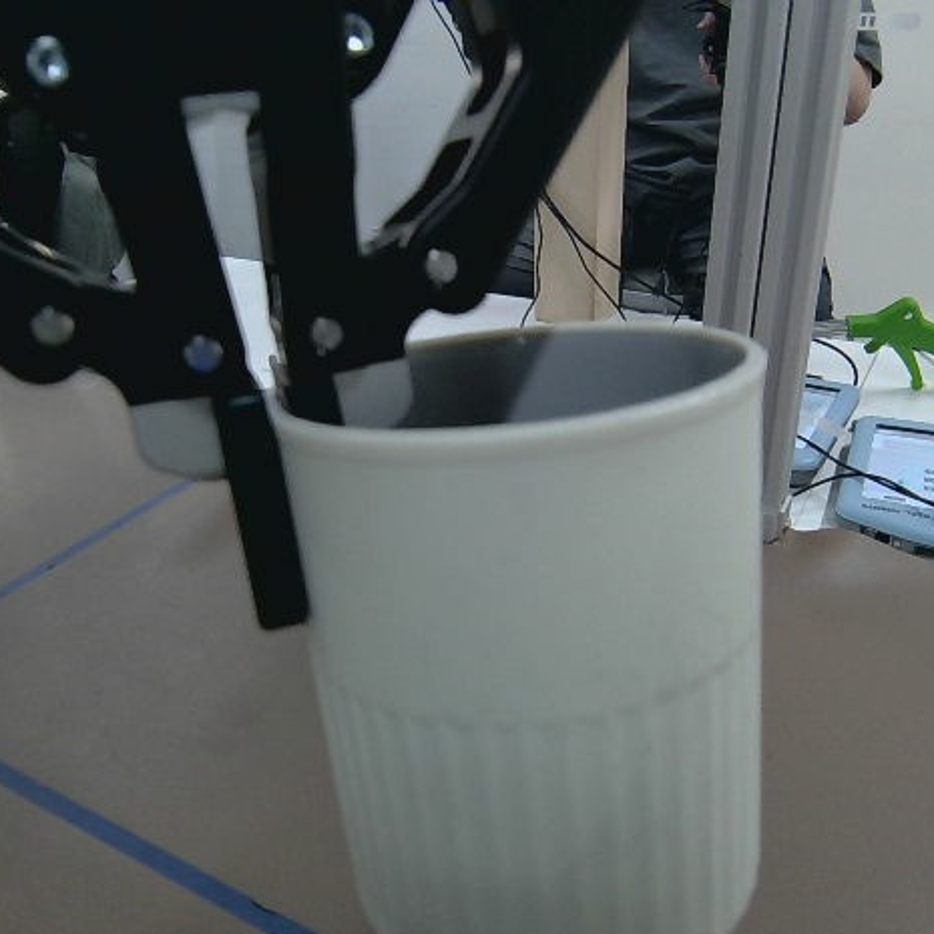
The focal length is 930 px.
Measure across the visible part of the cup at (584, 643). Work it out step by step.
Physical span ≈ 7.6 cm
Edge pixels: (314, 643), (758, 643)
Span in the image = 758 - 314 = 444 px
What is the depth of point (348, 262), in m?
0.148
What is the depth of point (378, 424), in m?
0.162
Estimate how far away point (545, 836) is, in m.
0.150
